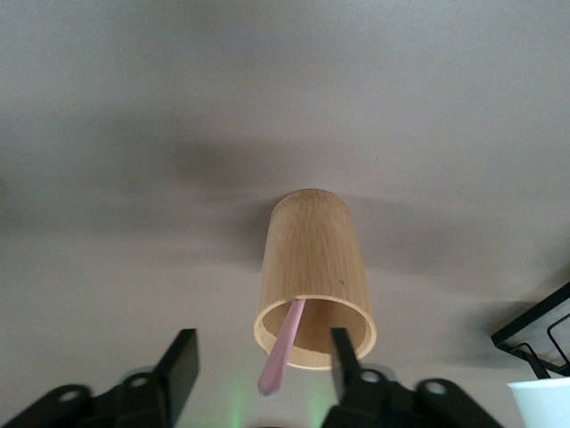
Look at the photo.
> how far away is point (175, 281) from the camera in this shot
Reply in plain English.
Point (175, 281) lies at roughly 37.6 centimeters from the camera.
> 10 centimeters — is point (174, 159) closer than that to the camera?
no
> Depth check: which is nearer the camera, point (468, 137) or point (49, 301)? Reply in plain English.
In the depth comparison of point (468, 137) and point (49, 301), the closer one is point (468, 137).
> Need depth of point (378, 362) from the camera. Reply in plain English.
From the viewpoint of this photo, point (378, 362) is 45.1 centimeters away.
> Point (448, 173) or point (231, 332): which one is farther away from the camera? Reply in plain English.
Of point (448, 173) and point (231, 332), the one sitting further away is point (231, 332).
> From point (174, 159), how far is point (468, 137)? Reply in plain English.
The straight-line distance between point (174, 159) and point (468, 137) is 23.8 centimeters.
